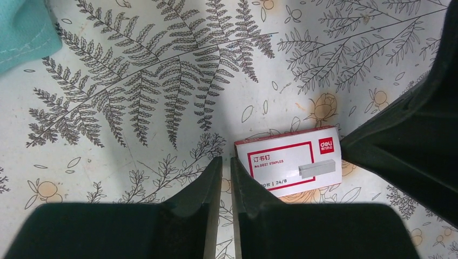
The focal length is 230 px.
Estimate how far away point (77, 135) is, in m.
0.136
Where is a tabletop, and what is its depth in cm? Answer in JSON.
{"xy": [162, 80], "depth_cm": 14.1}
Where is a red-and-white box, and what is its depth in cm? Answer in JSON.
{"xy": [294, 162], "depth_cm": 14.7}
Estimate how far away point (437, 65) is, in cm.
7.1
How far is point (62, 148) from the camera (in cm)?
13.5
